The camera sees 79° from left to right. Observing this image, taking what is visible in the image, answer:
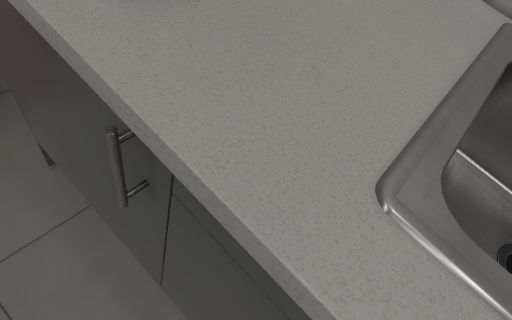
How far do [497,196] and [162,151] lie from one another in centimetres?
58.0

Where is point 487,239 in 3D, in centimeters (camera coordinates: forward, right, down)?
(48.1, 35.5, 12.2)

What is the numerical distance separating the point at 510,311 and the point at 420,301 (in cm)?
6.9

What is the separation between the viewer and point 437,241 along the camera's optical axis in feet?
0.762

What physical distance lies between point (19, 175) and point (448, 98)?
125.0 cm

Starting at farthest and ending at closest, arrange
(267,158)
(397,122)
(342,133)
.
(397,122)
(342,133)
(267,158)

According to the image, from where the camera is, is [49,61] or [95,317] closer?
[49,61]

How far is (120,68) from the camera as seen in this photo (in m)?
0.245

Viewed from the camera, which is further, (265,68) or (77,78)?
(77,78)

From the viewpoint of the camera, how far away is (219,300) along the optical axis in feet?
1.659

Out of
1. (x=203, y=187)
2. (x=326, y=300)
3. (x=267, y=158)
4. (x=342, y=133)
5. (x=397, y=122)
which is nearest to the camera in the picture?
(x=326, y=300)

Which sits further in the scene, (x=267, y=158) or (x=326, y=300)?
(x=267, y=158)

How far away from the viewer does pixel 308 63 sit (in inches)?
12.35

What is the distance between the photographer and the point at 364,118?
0.291m

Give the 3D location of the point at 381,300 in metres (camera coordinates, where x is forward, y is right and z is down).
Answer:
(0.200, 0.080, 0.090)

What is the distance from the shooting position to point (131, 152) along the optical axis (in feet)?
1.347

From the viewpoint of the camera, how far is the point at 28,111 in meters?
0.791

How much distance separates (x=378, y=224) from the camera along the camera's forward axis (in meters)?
0.231

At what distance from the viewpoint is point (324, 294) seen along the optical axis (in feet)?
0.629

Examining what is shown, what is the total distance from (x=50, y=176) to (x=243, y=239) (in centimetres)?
112.3

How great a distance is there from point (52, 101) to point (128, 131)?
0.347 metres

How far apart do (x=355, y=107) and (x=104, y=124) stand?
32.6cm

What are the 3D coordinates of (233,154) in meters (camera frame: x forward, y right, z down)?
(0.230, -0.016, -0.004)
